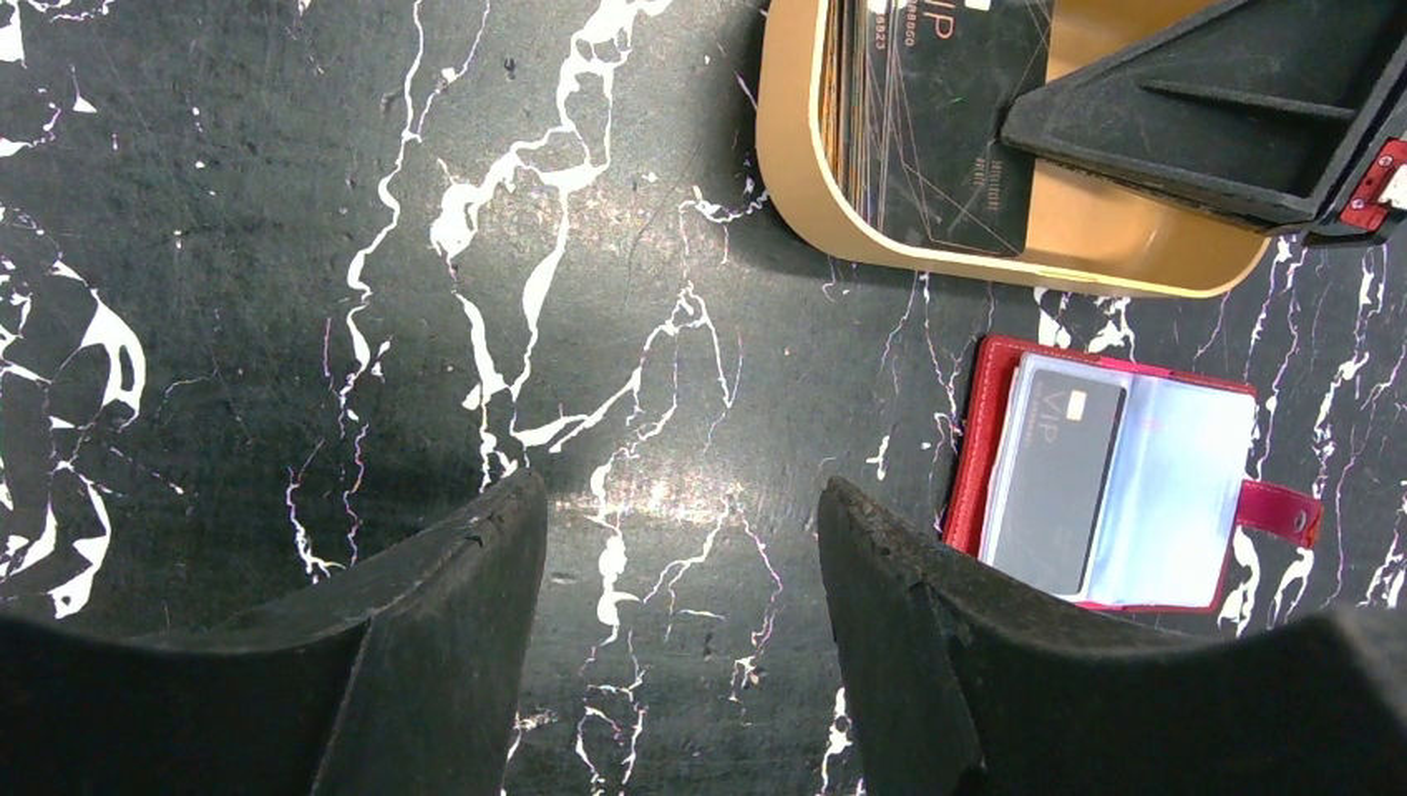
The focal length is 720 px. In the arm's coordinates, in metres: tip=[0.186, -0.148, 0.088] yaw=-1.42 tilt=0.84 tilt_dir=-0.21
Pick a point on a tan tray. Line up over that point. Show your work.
Tan tray: at (1115, 244)
Where the gripper would land: (593, 438)
Error right in the image ≈ 0.204 m
Error up in the image ≈ 0.066 m
Image right, in the arm's axes = (cos(yaw), sin(yaw)) = (cos(-1.42), sin(-1.42)) = (0.150, -0.989)
Image up, in the arm's axes = (-sin(yaw), cos(yaw)) = (0.989, 0.150)
Move = error right × image right + error up × image up = 0.204 × (0.150, -0.989) + 0.066 × (0.989, 0.150) = (0.096, -0.192) m
Goal = tip + move = (0.186, -0.148) + (0.096, -0.192) = (0.282, -0.340) m
Length of the move = √(0.096² + (-0.192)²) = 0.215 m
Lined up already (within 0.02 m)? 0.215 ≥ 0.02, so no
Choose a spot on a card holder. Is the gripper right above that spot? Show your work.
Card holder: at (1160, 564)
Where the gripper would land: (593, 438)
Error right in the image ≈ 0.240 m
Error up in the image ≈ -0.065 m
Image right, in the arm's axes = (cos(yaw), sin(yaw)) = (cos(-1.42), sin(-1.42)) = (0.150, -0.989)
Image up, in the arm's axes = (-sin(yaw), cos(yaw)) = (0.989, 0.150)
Move = error right × image right + error up × image up = 0.240 × (0.150, -0.989) + (-0.065) × (0.989, 0.150) = (-0.028, -0.247) m
Goal = tip + move = (0.186, -0.148) + (-0.028, -0.247) = (0.158, -0.395) m
Length of the move = √((-0.028)² + (-0.247)²) = 0.249 m
Lined up (within 0.02 m)? 0.249 ≥ 0.02, so no
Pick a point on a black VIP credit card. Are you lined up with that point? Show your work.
Black VIP credit card: at (1067, 423)
Where the gripper would land: (593, 438)
Error right in the image ≈ 0.181 m
Error up in the image ≈ -0.002 m
Image right, in the arm's axes = (cos(yaw), sin(yaw)) = (cos(-1.42), sin(-1.42)) = (0.150, -0.989)
Image up, in the arm's axes = (-sin(yaw), cos(yaw)) = (0.989, 0.150)
Move = error right × image right + error up × image up = 0.181 × (0.150, -0.989) + (-0.002) × (0.989, 0.150) = (0.025, -0.179) m
Goal = tip + move = (0.186, -0.148) + (0.025, -0.179) = (0.211, -0.327) m
Length of the move = √(0.025² + (-0.179)²) = 0.181 m
Lined up (within 0.02 m)? 0.181 ≥ 0.02, so no
